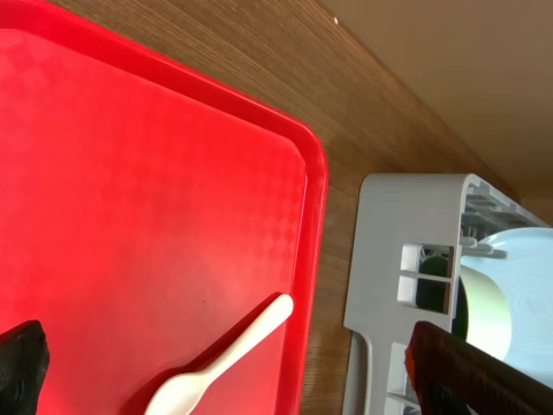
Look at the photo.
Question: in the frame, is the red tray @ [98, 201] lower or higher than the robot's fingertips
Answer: Higher.

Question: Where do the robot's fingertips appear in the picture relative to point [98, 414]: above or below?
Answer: Above.

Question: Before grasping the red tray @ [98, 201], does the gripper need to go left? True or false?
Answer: True

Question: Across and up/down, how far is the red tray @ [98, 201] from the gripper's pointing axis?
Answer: 0.081 metres left / 0.025 metres down.

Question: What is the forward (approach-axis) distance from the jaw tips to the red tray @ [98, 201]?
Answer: Approximately 0.137 metres.

